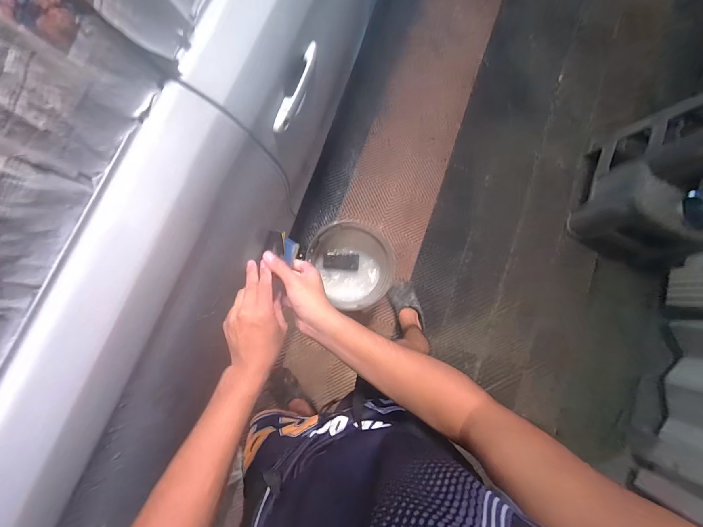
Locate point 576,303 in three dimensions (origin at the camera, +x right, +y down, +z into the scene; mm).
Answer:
(900, 162, 1238)

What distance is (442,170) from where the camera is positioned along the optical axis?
138.0 cm

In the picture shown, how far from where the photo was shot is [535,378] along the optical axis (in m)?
1.29

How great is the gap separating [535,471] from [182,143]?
539 mm

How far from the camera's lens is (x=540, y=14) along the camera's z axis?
1266mm

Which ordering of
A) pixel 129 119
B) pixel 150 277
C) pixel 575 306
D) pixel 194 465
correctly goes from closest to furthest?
1. pixel 194 465
2. pixel 129 119
3. pixel 150 277
4. pixel 575 306

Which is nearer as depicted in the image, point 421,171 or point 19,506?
point 19,506

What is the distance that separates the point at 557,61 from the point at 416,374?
5.177ft

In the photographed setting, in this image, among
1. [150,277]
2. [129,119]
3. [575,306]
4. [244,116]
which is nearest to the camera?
[129,119]

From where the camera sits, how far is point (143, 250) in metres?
0.40

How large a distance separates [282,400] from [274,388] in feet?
0.18

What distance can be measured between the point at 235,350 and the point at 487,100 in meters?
1.57

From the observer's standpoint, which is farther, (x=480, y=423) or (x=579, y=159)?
(x=579, y=159)

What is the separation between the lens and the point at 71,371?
0.36 metres

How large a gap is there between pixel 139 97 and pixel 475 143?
58.35 inches

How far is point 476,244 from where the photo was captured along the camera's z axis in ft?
4.59

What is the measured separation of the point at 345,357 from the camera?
0.42 meters

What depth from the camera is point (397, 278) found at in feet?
4.42

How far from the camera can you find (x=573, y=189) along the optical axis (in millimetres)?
1329

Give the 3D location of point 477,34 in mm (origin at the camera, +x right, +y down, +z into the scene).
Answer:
(566, -1027, 1388)

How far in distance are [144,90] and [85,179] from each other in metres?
0.13

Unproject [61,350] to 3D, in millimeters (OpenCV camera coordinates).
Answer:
(-334, 101, 355)

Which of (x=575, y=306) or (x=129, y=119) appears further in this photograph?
(x=575, y=306)
